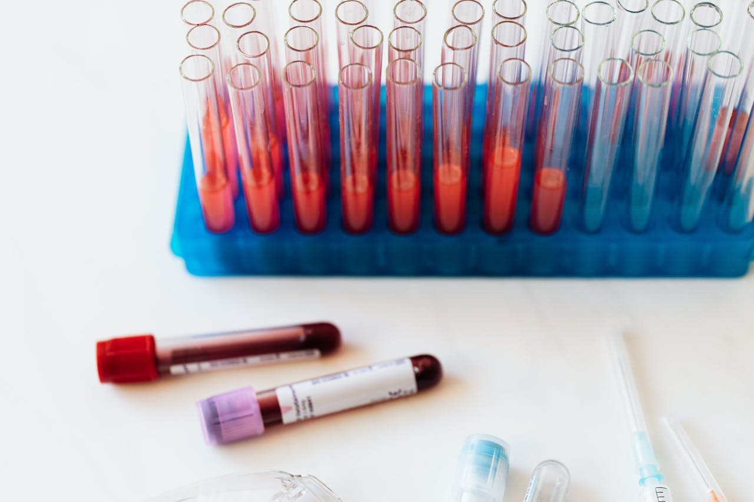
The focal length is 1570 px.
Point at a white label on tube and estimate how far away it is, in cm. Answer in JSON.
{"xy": [244, 361], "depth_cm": 50.7}
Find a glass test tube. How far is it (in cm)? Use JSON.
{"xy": [708, 135], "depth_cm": 50.1}
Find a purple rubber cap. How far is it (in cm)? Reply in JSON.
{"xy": [231, 416], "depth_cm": 48.9}
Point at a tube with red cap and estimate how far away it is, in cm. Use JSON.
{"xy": [210, 352], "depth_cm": 50.6}
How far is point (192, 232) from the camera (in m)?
0.523
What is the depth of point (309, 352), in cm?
50.9
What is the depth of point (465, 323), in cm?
51.9
